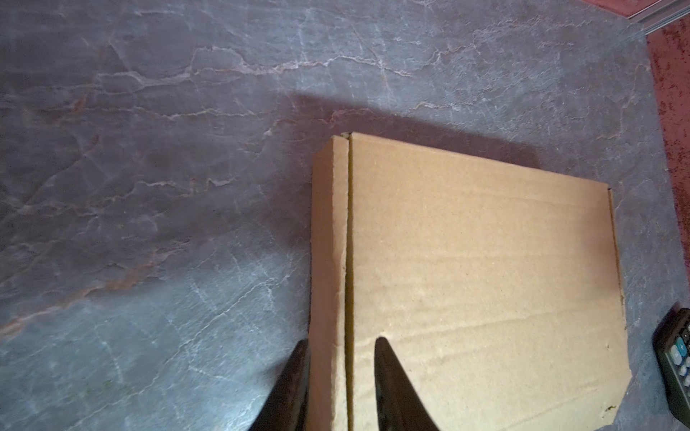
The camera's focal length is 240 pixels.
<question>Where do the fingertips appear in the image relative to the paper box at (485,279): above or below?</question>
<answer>below</answer>
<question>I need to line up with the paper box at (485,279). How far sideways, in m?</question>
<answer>right by 0.092 m</answer>
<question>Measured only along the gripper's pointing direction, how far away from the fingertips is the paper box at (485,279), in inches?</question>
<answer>about 2.3 in</answer>
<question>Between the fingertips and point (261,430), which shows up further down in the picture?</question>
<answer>point (261,430)</answer>
